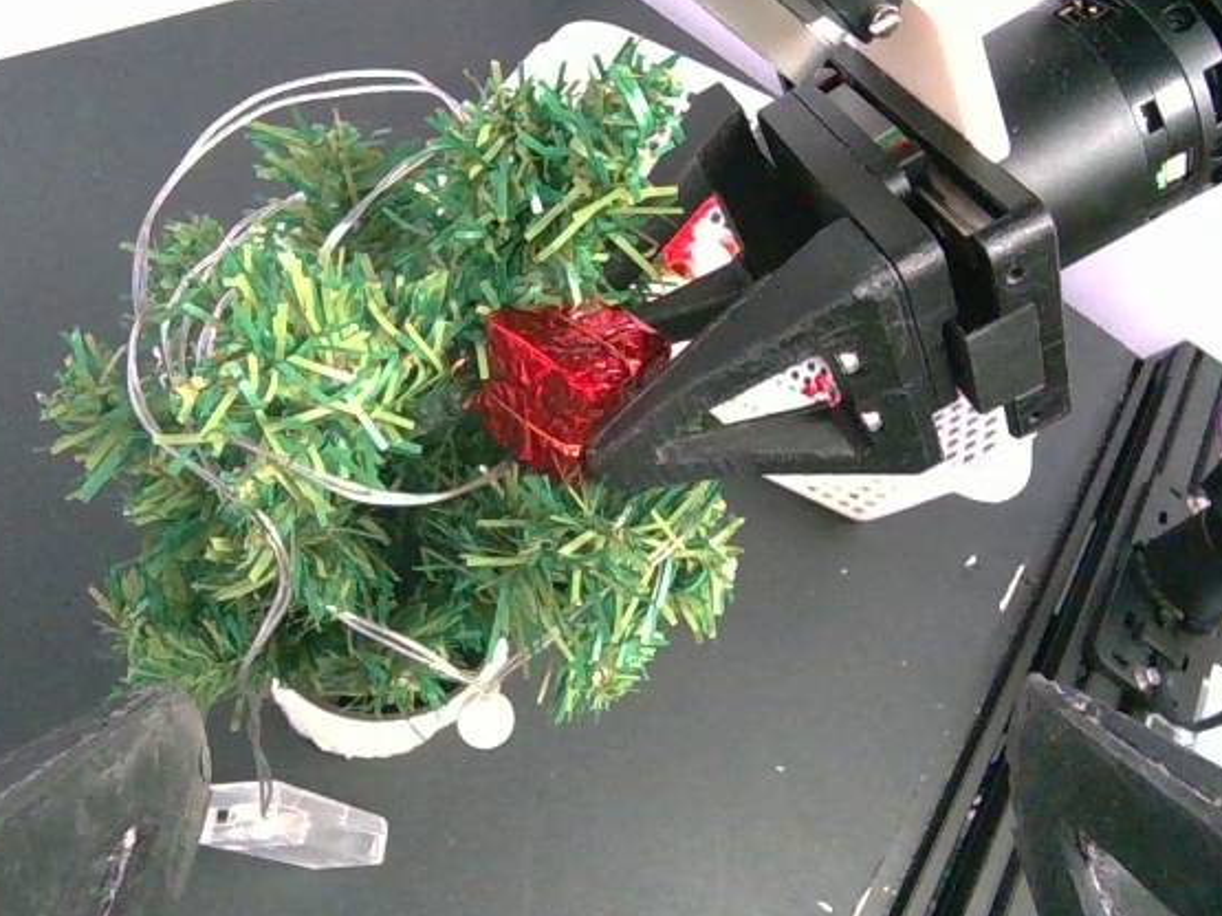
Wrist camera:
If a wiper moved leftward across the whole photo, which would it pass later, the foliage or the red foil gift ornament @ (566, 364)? The foliage
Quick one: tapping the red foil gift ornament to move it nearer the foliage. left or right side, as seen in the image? Right
